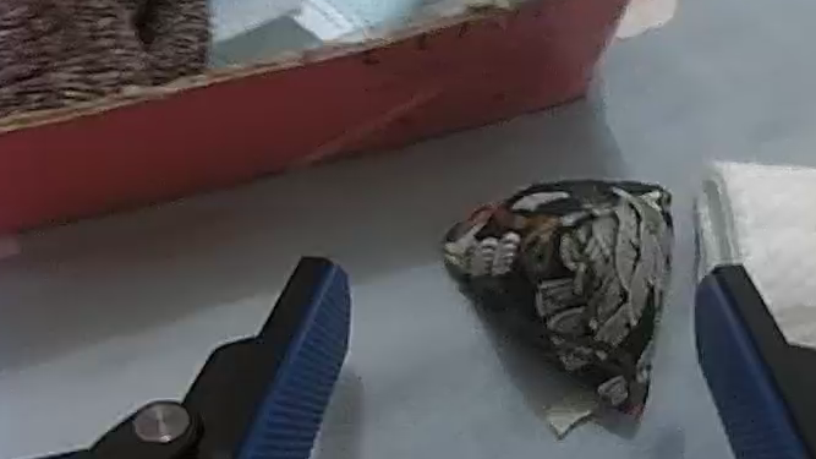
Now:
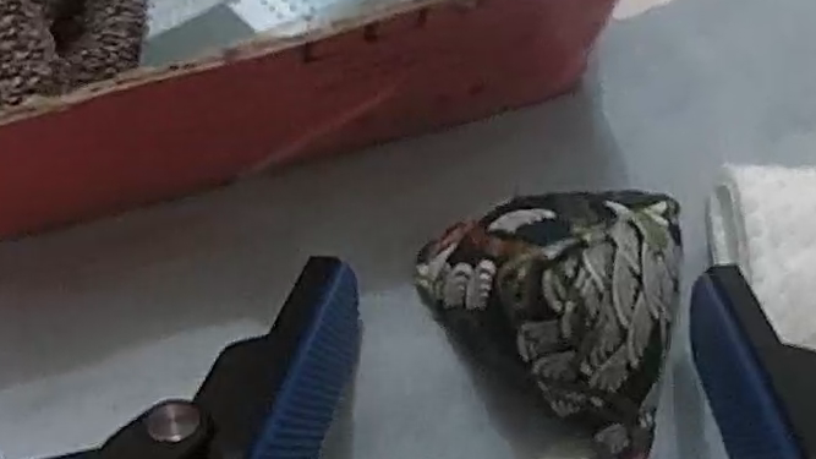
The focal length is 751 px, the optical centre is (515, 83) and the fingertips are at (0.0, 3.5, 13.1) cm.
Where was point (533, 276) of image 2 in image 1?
[553, 240]
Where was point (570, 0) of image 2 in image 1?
[581, 21]
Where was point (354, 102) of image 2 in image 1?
[399, 102]
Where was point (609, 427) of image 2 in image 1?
[611, 380]
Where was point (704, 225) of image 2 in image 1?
[692, 216]
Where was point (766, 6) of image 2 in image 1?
[754, 29]
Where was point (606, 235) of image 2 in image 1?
[611, 211]
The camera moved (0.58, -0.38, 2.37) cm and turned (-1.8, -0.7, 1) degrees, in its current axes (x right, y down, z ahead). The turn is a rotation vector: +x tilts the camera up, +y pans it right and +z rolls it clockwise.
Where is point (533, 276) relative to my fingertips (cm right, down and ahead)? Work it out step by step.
Same point in image 1: (553, 240)
Lens distortion: small
With the camera's turn undone = (553, 240) rotated by (1.8, 0.7, -1) degrees = (564, 215)
Shift in y = 215 − 276 = -61 px
Pixels from centre = 215 − 83 = 132 px
Depth = (focal length × move down − pixels from centre × move ahead) / shift = (751 × (-0.38) − 132 × 2.37) / (-61) = (-285.38 − 312.84) / (-61) = -598.22 / (-61) = 9.8 cm
Right of the camera = (x − centre x) × depth / focal length = (533 − 515) × 9.8 / 751 = 0.2 cm
Down from the camera = (y − centre y) × depth / focal length = (276 − 83) × 9.8 / 751 = 2.5 cm
Offset = (right, down, depth) − fingertips = (0.2, 2.5, 9.8) − (0.0, 3.5, 13.1) = (0.2, -1.0, -3.3) cm
Between the fingers? maybe
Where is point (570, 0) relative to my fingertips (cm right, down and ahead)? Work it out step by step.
Same point in image 1: (581, 21)
Lens distortion: small
With the camera's turn undone = (581, 21) rotated by (1.8, 0.7, -1) degrees = (589, -4)
Shift in x = 589 − 570 = 19 px
Pixels from centre = 589 − 515 = 74 px
Depth = (focal length × move right − pixels from centre × move ahead) / shift = (751 × 0.58 − 74 × 2.37) / 19 = (435.58 − 175.38) / 19 = 260.2 / 19 = 13.7 cm
Right of the camera = (x − centre x) × depth / focal length = (570 − 515) × 13.7 / 751 = 1.0 cm
Down from the camera = (y − centre y) × depth / focal length = (0 − 83) × 13.7 / 751 = -1.5 cm
Offset = (right, down, depth) − fingertips = (1.0, -1.5, 13.7) − (0.0, 3.5, 13.1) = (1.0, -5.0, 0.6) cm
Between the fingers? no
